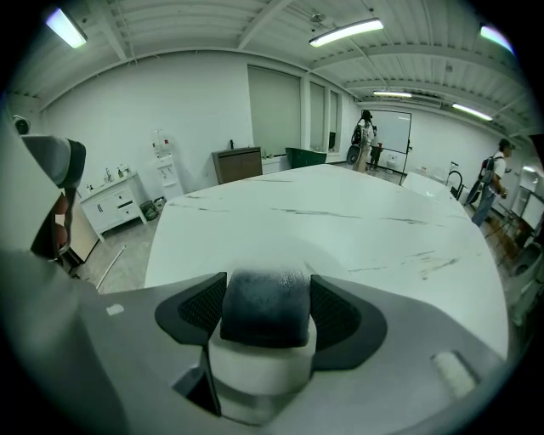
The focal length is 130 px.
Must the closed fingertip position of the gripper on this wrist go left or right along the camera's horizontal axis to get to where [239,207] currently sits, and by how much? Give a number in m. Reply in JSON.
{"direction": "left", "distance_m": 0.060}

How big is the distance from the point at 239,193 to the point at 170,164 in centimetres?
202.2

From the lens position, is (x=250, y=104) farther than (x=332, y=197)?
Yes

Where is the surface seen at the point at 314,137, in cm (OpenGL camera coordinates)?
(133.4, 231.5, -344.5)

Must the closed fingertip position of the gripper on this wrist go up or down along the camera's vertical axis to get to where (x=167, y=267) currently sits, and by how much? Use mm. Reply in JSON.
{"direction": "down", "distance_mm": 22}

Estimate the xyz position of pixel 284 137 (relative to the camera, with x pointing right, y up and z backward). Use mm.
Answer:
(333, 1900, -2909)

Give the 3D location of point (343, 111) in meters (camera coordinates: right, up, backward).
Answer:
(2.448, 3.422, -3.286)

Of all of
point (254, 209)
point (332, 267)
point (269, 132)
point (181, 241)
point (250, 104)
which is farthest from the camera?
point (269, 132)

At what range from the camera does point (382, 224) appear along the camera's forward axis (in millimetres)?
188

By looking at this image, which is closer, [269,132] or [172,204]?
[172,204]

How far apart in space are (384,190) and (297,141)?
3448 millimetres

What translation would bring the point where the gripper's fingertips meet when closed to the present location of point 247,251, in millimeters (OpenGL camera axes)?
(-24, 2, -61)

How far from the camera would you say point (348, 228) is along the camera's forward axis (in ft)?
0.627

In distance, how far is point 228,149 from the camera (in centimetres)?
210.0

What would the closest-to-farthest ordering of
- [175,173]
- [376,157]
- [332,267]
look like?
[332,267] < [175,173] < [376,157]

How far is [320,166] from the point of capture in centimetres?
57.3

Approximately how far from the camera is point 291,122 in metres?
2.836

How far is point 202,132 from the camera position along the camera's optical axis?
1882mm

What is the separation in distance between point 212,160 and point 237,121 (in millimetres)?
898

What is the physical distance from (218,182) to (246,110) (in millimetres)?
1510

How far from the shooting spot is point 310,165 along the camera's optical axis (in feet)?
9.022

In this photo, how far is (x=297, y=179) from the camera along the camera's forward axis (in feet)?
1.317

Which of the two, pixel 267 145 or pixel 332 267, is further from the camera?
pixel 267 145

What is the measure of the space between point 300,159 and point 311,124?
1529mm

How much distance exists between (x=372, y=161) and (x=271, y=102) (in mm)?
3728

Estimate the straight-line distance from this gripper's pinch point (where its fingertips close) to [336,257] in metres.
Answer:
0.099

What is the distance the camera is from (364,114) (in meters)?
1.862
